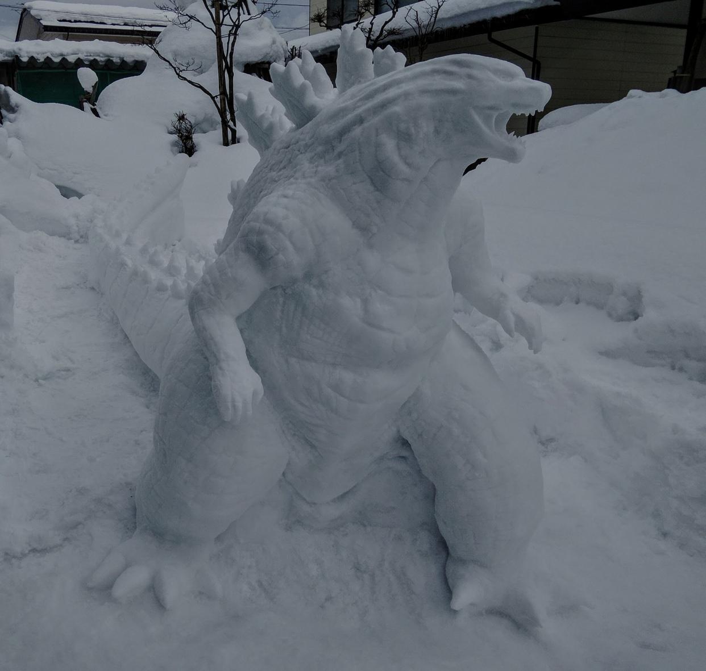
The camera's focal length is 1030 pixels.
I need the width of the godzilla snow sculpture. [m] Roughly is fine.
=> It measures about 1.4 m.
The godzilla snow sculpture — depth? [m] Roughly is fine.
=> 2.9 m or so.
